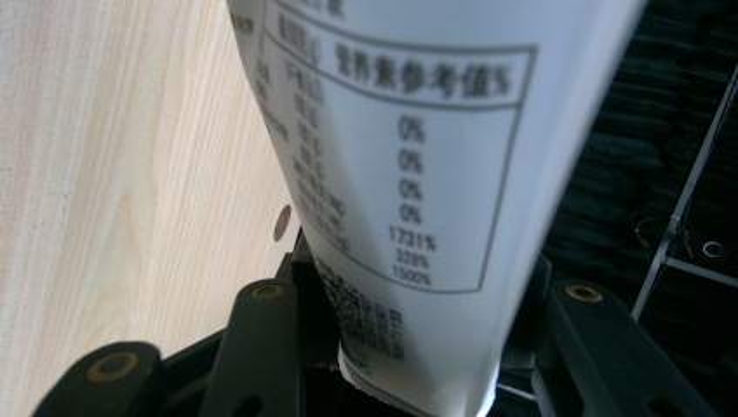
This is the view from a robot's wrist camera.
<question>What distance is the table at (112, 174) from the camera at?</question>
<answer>The camera is 18.7 centimeters from the table at (112, 174).</answer>
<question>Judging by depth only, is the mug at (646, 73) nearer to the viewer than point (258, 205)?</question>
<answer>I can't find the mug in this picture.</answer>
